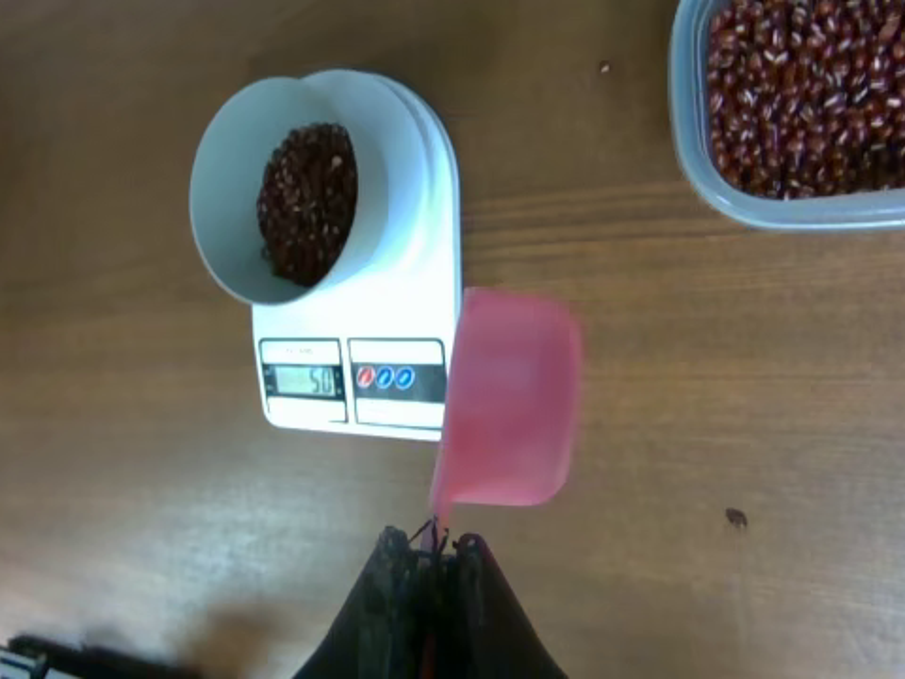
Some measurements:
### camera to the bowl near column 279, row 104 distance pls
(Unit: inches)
13

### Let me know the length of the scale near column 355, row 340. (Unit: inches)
9

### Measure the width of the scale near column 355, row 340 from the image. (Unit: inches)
6

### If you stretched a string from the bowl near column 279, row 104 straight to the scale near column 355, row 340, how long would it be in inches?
6

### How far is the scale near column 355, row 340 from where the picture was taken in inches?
15

